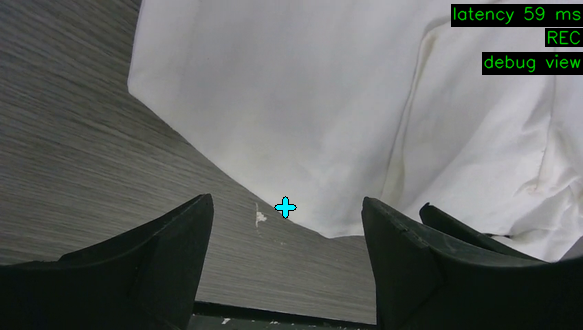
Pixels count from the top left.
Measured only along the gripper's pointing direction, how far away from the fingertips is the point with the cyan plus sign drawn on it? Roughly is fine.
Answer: 37 mm
